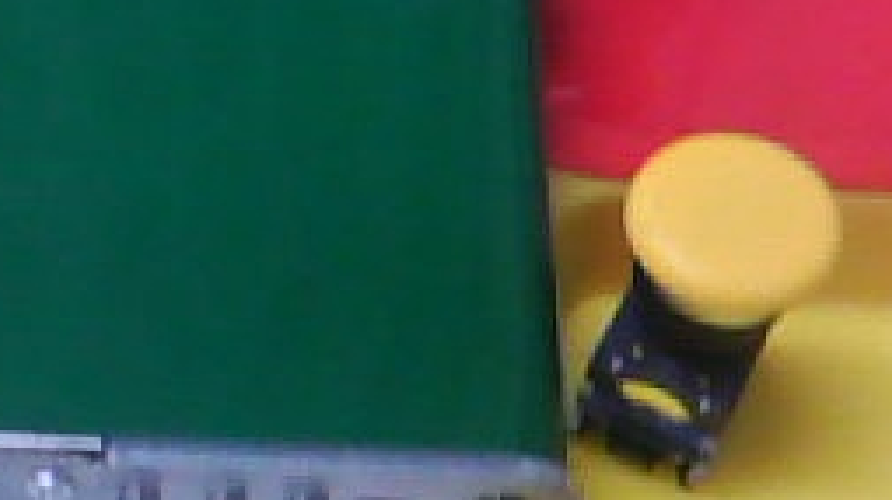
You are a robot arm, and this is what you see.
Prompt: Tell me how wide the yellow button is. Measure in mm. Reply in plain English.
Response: The width of the yellow button is 36 mm.

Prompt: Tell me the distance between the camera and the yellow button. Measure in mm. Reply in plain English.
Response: Seen from the camera, the yellow button lies at a depth of 304 mm.

